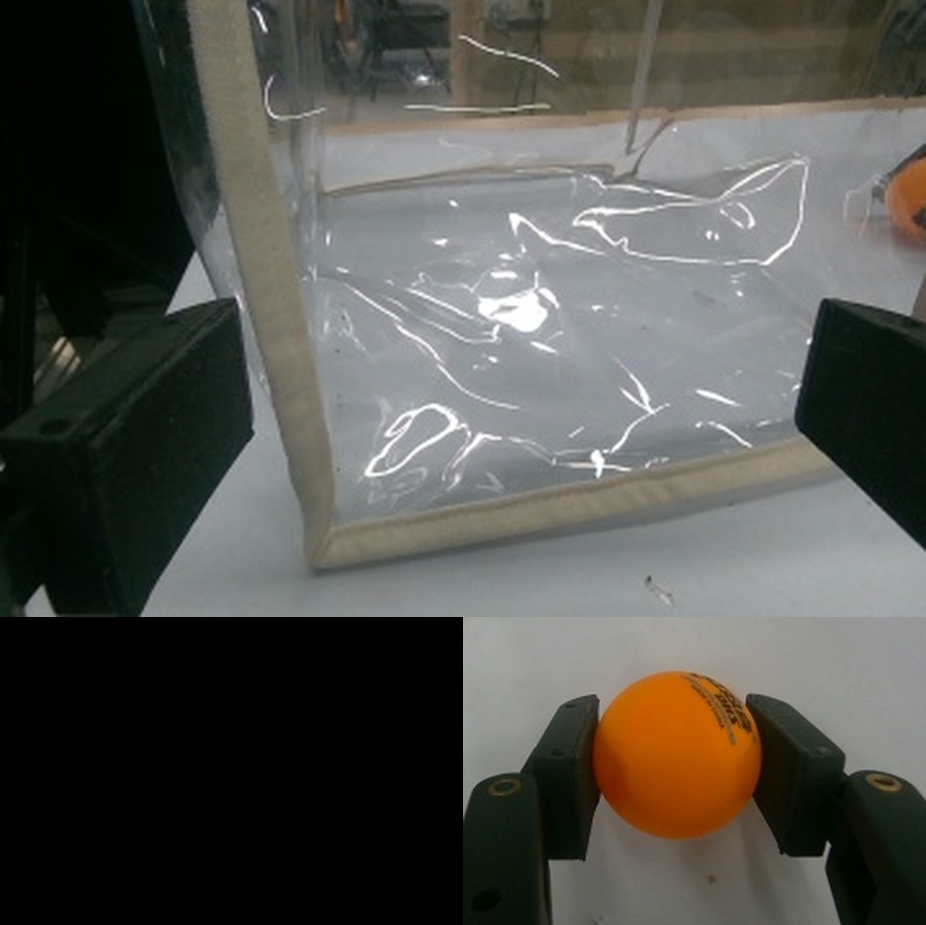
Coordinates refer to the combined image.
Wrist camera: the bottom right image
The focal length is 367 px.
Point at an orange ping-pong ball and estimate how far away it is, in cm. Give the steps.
Pixel: (674, 755)
Endpoints: (614, 699), (738, 811)
Span in the image = √((738 - 614)² + (811 - 699)²) = 167 px
Actual span ≈ 4.0 cm
Depth = focal length × actual span / span in the image = 367 × 4.0 / 167 = 8.8 cm
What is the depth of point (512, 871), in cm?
5.3
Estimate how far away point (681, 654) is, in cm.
12.1
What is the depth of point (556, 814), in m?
0.08
